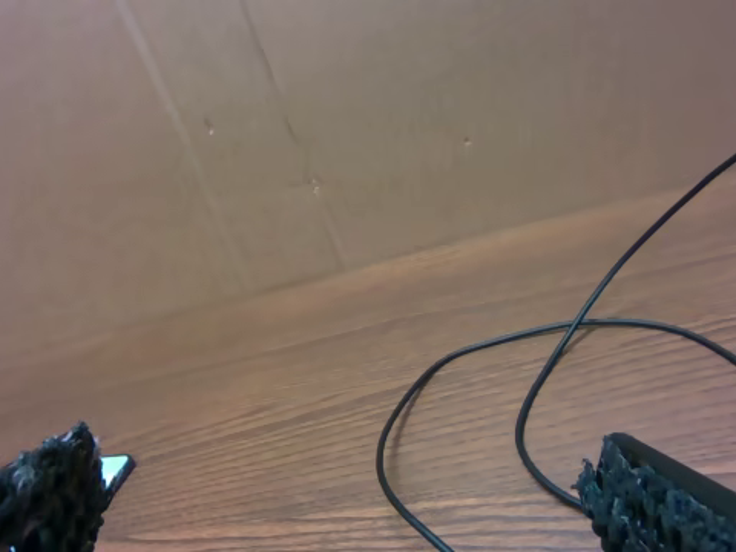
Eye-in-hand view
Estimate the distance from the camera to the point at x=48, y=456. [millimeters] -> It's roughly 76 millimeters from the lens.
Estimate the camera's range to the point at x=252, y=195. [millimeters] -> 641 millimeters or so.
what depth is the point at x=419, y=456 at
[millimeters] -> Somewhere near 343 millimeters.
How far does the point at x=586, y=239 lie from the point of view of this shot (millimeters)? -> Approximately 526 millimeters.
Find the depth of the point at x=505, y=529. [millimeters] -> Around 277 millimeters.
Do you think the point at x=686, y=433 or the point at x=373, y=362 is closer to the camera? -> Pretty sure it's the point at x=686, y=433.
